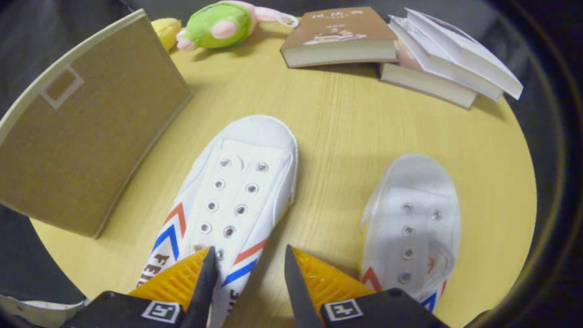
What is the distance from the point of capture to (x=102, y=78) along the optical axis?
133 millimetres

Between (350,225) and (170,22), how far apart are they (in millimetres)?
631

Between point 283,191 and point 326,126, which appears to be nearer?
point 283,191

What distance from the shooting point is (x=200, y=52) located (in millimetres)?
370

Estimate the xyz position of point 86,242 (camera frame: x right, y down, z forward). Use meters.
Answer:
(-0.273, 0.125, 0.168)

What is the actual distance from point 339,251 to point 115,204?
26.6 centimetres

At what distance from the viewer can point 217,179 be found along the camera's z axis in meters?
0.16

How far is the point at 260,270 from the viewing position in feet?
0.54

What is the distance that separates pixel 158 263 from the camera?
12.2 centimetres

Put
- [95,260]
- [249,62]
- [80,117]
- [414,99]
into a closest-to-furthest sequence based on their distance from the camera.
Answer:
[80,117] → [95,260] → [414,99] → [249,62]

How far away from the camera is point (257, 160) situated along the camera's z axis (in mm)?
160

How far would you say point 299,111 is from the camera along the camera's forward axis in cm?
25.5

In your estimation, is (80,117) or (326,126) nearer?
(80,117)

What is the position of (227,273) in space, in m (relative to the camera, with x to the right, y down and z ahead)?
(-0.040, 0.084, 0.119)

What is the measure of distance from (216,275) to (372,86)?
12.31 inches

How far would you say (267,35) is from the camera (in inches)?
15.08

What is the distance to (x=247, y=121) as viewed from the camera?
0.18 metres

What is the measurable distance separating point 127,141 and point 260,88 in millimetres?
196

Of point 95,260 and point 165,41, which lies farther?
point 165,41

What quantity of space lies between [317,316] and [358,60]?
0.32m

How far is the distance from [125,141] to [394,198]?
282 millimetres

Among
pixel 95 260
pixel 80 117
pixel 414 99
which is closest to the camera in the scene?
pixel 80 117

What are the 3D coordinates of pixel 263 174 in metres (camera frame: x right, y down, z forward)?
(-0.020, 0.009, 0.153)
